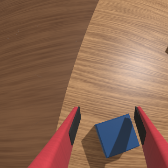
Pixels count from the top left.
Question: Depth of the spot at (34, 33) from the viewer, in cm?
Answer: 19.6

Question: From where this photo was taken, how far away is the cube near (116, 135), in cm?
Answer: 10.7

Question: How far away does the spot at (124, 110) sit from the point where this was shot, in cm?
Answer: 14.8

